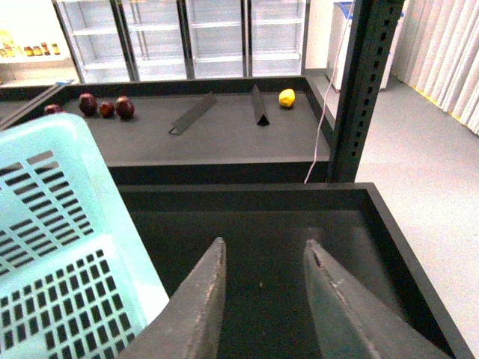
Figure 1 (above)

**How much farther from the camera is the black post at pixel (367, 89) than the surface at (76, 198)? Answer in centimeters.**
25.7

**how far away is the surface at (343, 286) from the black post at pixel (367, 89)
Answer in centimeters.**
61.4

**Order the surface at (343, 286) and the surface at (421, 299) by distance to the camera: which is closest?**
surface at (343, 286)

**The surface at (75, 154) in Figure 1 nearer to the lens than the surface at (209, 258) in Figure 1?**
Nope

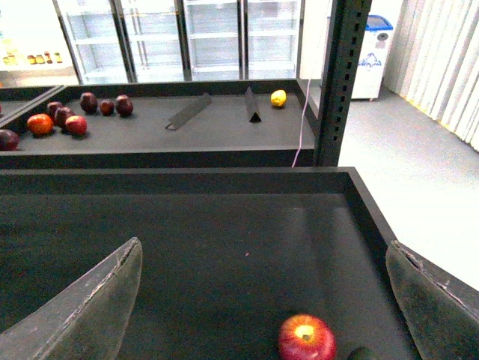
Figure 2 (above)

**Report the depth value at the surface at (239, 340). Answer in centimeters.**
47.8

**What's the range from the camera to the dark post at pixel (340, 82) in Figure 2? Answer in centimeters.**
66.9

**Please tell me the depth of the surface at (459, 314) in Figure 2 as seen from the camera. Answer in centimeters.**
7.1

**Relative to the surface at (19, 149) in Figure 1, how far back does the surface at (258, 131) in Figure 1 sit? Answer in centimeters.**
80.9

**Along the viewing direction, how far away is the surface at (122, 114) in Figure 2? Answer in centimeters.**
129.7

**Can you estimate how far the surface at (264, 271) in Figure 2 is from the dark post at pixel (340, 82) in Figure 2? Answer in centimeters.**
44.9

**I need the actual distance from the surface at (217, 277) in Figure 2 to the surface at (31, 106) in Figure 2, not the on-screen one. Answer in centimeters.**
119.2

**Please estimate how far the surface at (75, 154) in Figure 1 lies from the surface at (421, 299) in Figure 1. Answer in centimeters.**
55.1

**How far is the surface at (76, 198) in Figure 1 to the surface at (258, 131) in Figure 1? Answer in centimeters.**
81.8

